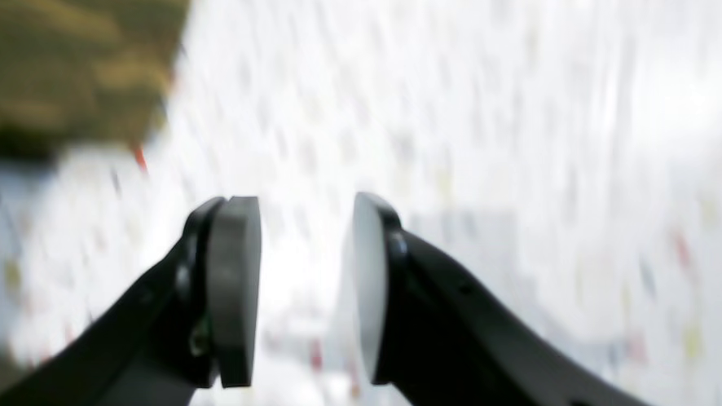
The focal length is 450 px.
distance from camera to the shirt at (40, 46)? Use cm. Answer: 29.8
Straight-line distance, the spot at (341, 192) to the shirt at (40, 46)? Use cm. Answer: 24.1
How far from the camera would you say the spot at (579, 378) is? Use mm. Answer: 62
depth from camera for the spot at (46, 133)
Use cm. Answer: 28.3
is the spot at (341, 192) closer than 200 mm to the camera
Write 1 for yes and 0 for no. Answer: 0
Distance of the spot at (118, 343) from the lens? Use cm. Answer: 6.4
